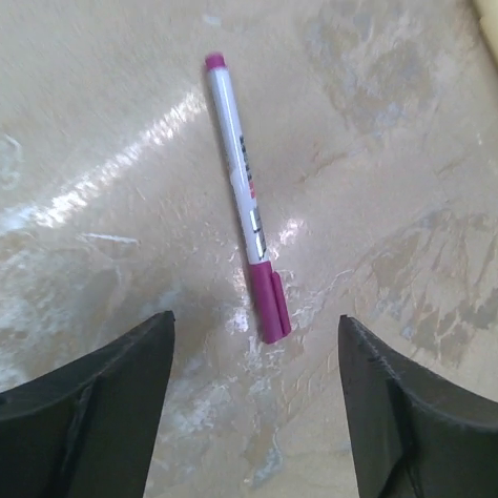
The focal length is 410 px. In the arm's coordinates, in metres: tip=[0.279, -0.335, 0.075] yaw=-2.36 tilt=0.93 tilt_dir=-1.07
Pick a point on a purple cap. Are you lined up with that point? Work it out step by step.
Purple cap: at (267, 286)
Going straight down, the gripper lands at: (218, 308)
Error right in the picture ≈ 0.023 m
Error up in the picture ≈ 0.011 m
Picture right, in the arm's axes = (cos(yaw), sin(yaw)) = (cos(-2.36), sin(-2.36)) = (-0.710, -0.704)
Picture up, in the arm's axes = (-sin(yaw), cos(yaw)) = (0.704, -0.710)
Move = error right * picture right + error up * picture up = 0.023 * (-0.710, -0.704) + 0.011 * (0.704, -0.710) = (-0.009, -0.024) m
New position = tip + move = (0.279, -0.335) + (-0.009, -0.024) = (0.270, -0.359) m
Length of the move = sqrt((-0.009)^2 + (-0.024)^2) = 0.026 m
Lined up (within 0.02 m)? 0.026 >= 0.02, so no
